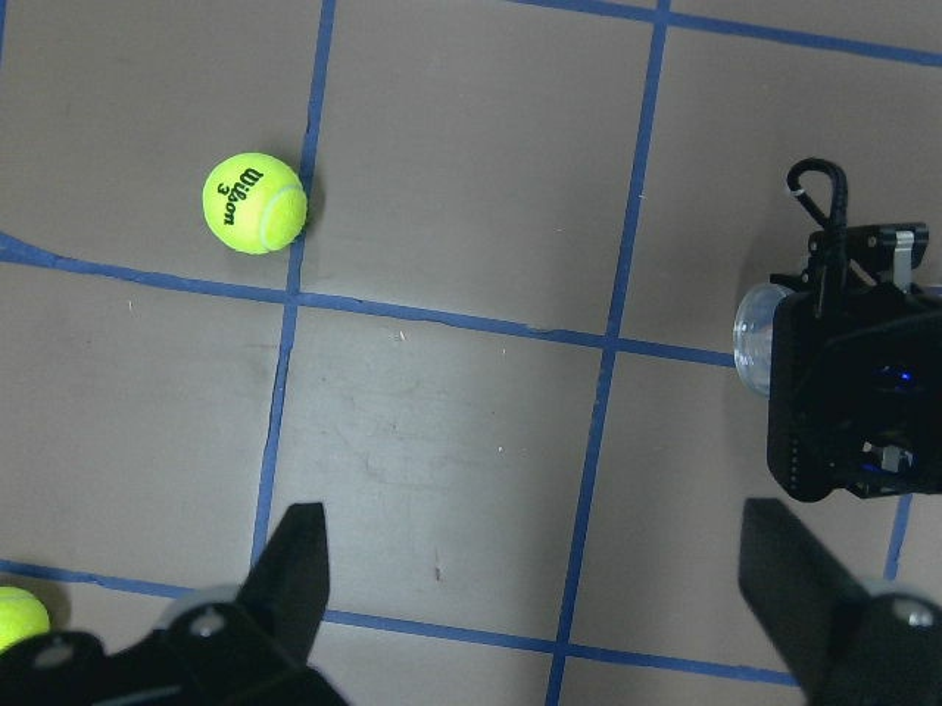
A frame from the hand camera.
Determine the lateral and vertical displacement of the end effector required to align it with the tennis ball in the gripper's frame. left 16.4 cm and up 7.2 cm
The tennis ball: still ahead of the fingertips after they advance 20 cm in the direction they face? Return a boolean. true
